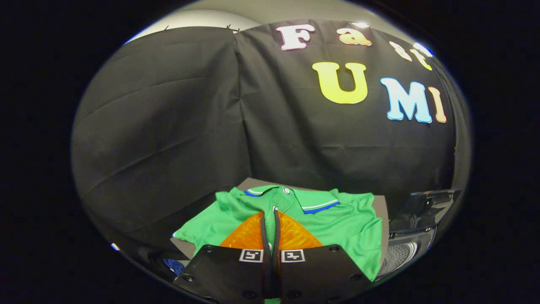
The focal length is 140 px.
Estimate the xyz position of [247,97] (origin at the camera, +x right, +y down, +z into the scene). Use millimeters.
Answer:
(-151, -408, 739)

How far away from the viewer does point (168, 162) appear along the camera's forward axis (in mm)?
495

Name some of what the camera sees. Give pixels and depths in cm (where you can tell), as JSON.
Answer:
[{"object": "green polo shirt", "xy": [337, 228]}, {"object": "washing machine", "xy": [405, 253]}, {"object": "booth wall", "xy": [168, 126], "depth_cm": 46.5}]

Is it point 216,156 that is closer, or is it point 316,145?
point 216,156

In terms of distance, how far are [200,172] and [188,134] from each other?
0.23 metres

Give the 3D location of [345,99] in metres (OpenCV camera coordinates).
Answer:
(0.404, -0.376, 0.629)

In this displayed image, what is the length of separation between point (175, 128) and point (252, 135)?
44.9cm

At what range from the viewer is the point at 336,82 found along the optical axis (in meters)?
0.61

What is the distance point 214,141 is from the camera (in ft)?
2.18

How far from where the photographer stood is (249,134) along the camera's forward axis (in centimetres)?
82.0

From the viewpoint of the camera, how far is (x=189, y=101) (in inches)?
20.19

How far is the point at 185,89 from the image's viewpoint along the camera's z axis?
47.3 centimetres

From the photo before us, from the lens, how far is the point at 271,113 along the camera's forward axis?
30.31 inches

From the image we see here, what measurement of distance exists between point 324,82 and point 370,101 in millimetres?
292

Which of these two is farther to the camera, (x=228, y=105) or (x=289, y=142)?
(x=289, y=142)

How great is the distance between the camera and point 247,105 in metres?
0.76

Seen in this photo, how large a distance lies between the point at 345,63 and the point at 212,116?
0.83 meters
